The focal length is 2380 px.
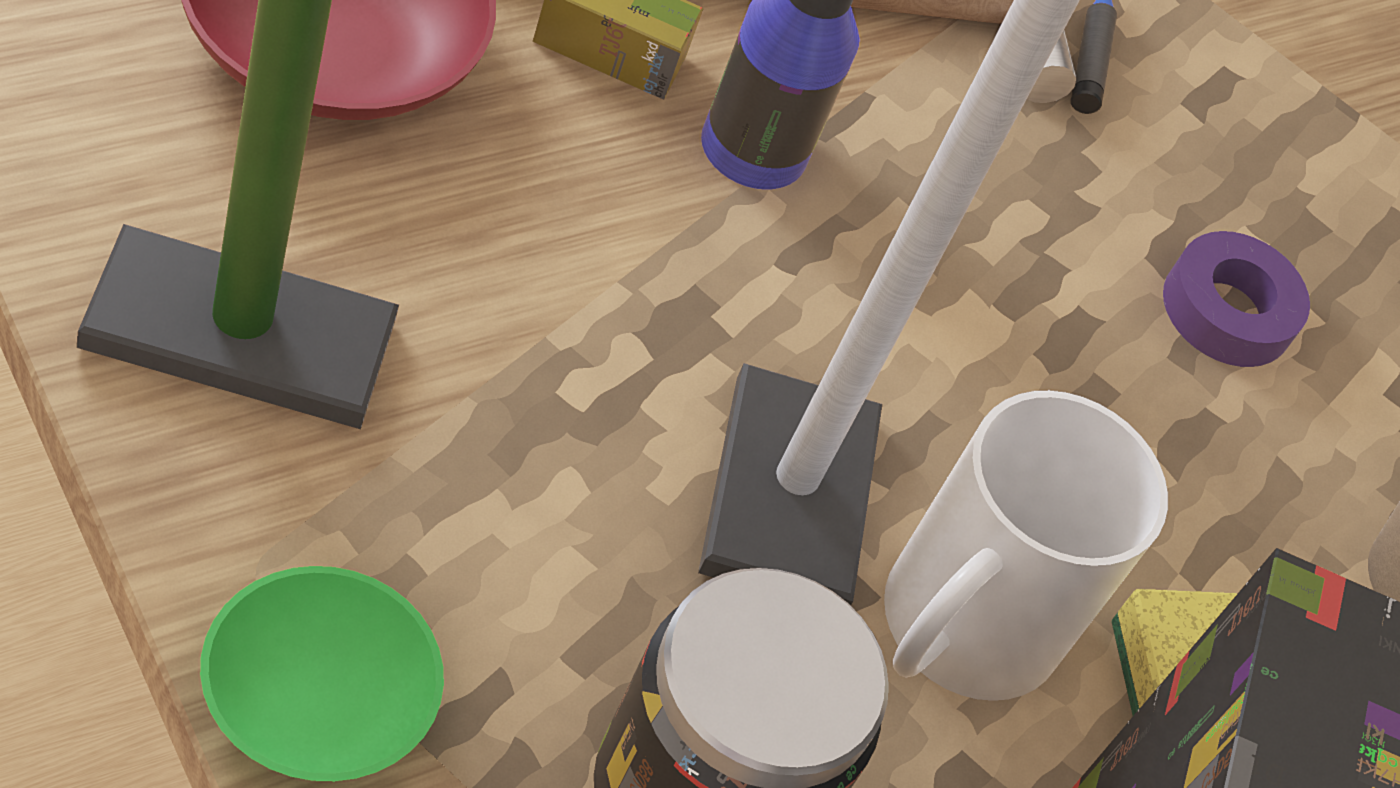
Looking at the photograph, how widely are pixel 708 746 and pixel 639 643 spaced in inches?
5.42

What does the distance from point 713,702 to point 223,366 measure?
26.0 cm

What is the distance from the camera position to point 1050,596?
887 millimetres

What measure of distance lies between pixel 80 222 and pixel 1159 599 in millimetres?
467

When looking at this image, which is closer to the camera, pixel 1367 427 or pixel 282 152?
pixel 282 152

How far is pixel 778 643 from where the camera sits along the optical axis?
2.687 ft

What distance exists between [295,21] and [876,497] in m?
0.33

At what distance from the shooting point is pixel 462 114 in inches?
41.76

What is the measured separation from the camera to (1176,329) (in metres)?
1.09

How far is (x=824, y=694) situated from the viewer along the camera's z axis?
0.81 meters

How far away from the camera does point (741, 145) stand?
1.06m

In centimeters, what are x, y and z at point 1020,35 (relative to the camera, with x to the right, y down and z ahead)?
(10.2, -11.4, 75.7)

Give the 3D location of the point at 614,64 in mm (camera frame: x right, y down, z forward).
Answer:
(-39, -151, 1090)

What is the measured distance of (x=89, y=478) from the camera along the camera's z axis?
2.977 feet

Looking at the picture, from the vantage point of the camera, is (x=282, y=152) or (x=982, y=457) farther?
(x=982, y=457)

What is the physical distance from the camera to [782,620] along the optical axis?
825mm

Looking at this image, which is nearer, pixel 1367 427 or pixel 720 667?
pixel 720 667
